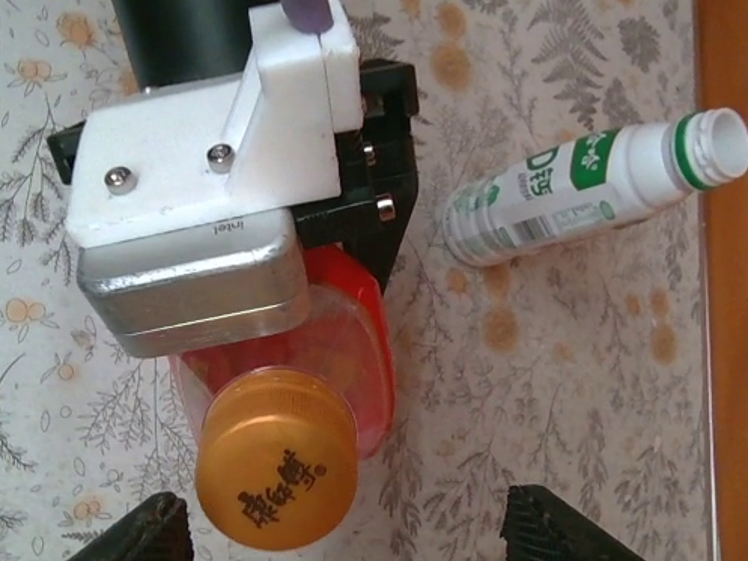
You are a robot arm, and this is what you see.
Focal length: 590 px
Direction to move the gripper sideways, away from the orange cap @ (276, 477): right.
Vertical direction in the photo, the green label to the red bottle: down.
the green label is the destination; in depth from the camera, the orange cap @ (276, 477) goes farther
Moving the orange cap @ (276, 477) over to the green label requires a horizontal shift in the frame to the right.
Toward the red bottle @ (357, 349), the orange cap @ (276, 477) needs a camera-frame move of 16 mm to the right, 21 mm up and 39 mm forward.
